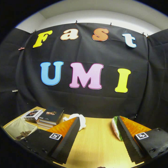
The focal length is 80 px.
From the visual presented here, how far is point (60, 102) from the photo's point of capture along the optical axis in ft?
2.994

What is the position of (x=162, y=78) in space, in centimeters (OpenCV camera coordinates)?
(90.8, -9.6, 53.8)

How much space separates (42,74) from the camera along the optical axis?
90.2 centimetres

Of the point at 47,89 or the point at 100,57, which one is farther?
the point at 47,89

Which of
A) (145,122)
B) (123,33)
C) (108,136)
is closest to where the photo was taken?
(108,136)

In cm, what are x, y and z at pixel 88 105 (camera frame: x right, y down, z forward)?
(4.8, 29.2, 88.4)

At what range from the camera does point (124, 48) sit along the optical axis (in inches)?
30.62

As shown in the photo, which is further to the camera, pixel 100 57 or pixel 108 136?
pixel 100 57

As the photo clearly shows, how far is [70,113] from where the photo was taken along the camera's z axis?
0.916 meters

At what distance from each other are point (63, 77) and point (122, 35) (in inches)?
39.50

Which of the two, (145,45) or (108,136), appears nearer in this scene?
(108,136)

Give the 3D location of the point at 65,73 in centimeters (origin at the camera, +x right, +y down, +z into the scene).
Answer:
(-22.2, -14.1, 86.9)

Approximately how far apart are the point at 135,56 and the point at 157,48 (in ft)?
1.317

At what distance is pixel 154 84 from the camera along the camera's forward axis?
67.6cm

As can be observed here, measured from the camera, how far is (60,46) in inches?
33.15

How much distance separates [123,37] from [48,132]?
118.7 cm

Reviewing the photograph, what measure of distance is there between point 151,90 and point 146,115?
16.58 inches

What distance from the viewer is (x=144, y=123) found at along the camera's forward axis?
26.87 inches

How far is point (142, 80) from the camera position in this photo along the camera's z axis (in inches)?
31.36

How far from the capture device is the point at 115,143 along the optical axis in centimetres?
34.3

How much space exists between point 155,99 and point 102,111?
722mm

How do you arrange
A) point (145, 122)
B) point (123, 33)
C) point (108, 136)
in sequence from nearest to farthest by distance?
point (108, 136) < point (145, 122) < point (123, 33)

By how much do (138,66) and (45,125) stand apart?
1.240m
